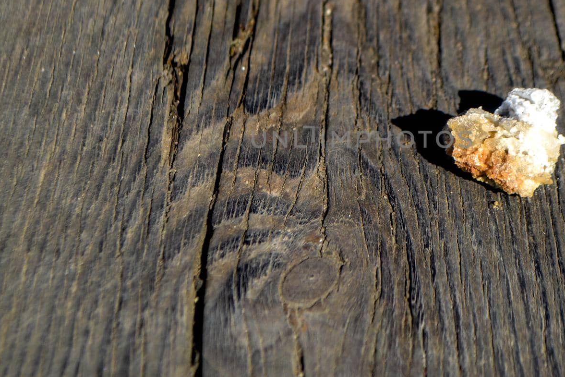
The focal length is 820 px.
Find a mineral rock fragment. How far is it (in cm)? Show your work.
Location: (510, 142)
Opposite edges: (454, 159), (555, 128)
Apparent size = √((555 - 454)² + (159 - 128)²) = 106 px
Physical size ≈ 2.6 cm
Distance = focal length · physical size / apparent size = 820 · 2.6 / 106 = 20.1 cm
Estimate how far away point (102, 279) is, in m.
0.18
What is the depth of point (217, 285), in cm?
18.1
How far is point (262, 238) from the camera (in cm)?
18.9
